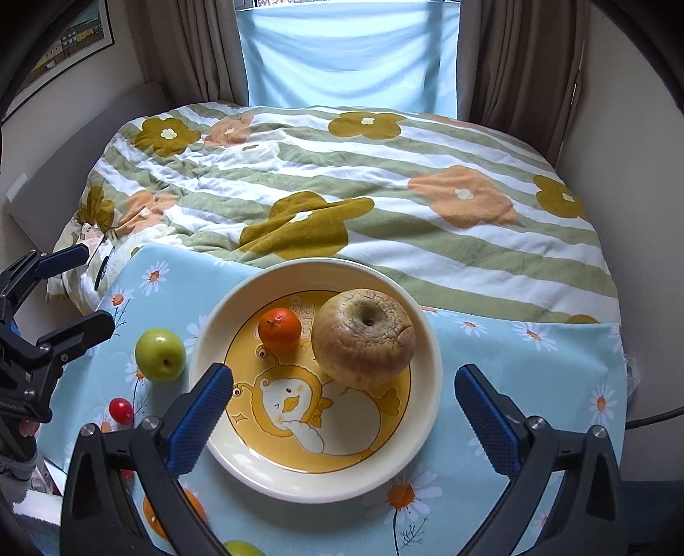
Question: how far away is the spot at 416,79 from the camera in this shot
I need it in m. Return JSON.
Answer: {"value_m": 0.941}

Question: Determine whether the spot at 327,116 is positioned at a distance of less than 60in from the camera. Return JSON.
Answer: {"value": true}

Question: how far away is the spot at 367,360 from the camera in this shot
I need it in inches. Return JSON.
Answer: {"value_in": 6.1}

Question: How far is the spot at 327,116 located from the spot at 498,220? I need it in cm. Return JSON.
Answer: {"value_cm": 73.2}

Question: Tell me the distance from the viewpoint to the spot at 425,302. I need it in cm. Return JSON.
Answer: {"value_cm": 45.3}

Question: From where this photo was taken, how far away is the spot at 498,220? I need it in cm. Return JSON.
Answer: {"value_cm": 53.8}

